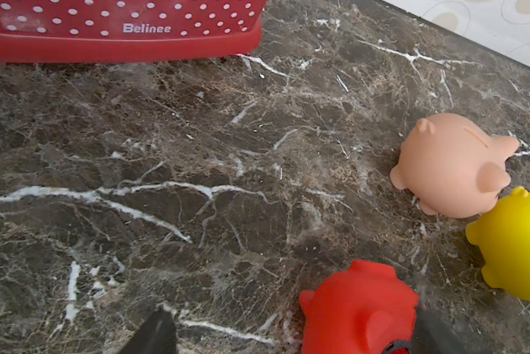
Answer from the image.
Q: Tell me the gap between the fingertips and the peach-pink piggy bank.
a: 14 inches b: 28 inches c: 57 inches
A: a
